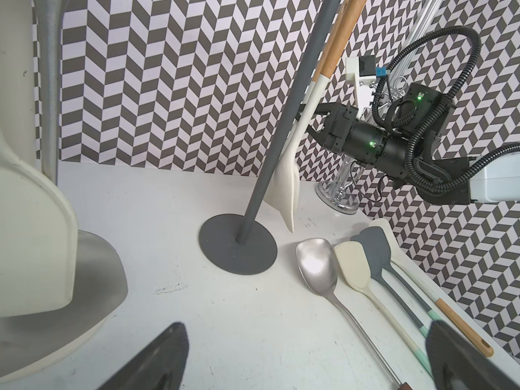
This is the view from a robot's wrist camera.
required lateral move for the spatula near [344, 23]:
right
fingertips → the dark grey kitchen utensil rack near [288, 111]:
288 millimetres
tool tip to the spatula near [344, 23] along axis:
311 millimetres
Cam view up-or-down from the gripper's centerline for the spatula near [344, 23]:
up
